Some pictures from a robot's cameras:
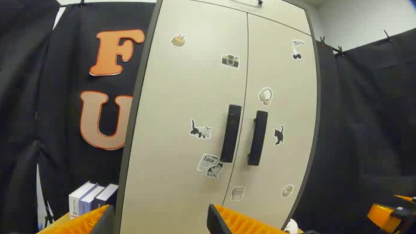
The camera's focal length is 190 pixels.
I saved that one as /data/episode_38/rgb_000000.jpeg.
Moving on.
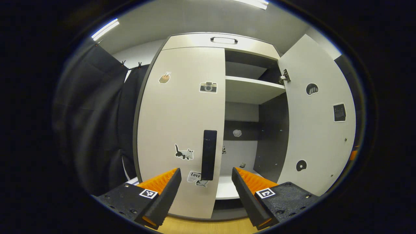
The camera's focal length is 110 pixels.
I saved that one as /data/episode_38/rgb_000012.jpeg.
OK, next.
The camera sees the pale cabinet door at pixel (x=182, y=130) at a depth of 0.26 metres.
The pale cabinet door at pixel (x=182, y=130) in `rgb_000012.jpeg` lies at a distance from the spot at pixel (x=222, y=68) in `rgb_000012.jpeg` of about 0.24 metres.
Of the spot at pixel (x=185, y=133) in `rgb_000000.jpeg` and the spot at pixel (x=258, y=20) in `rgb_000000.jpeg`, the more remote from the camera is the spot at pixel (x=258, y=20) in `rgb_000000.jpeg`.
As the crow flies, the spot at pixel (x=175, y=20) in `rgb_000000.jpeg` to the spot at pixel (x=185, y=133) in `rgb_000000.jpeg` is 0.34 metres.
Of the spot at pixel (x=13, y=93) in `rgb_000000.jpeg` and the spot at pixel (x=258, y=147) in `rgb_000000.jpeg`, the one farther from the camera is the spot at pixel (x=13, y=93) in `rgb_000000.jpeg`.
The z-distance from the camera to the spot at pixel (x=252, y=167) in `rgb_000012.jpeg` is 0.54 metres.
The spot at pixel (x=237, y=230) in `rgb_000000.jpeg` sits 0.11 metres from the camera.
